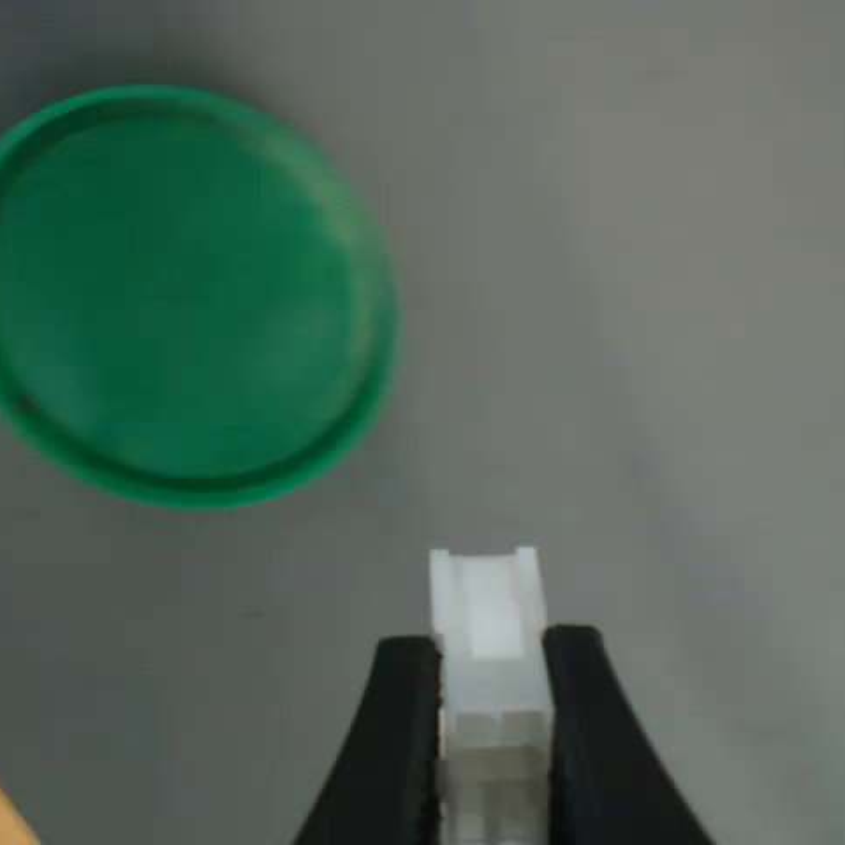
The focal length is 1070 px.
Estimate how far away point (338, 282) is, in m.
0.218
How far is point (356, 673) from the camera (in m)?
0.256
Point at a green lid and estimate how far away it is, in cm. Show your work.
Location: (171, 289)
Opposite edges: (170, 87), (170, 506)
Size in pixels = 506 - 87 = 419 px
Physical size ≈ 8.6 cm
Distance = focal length × physical size / size in pixels = 1070 × 8.6 / 419 = 22.0 cm
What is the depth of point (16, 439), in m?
0.231
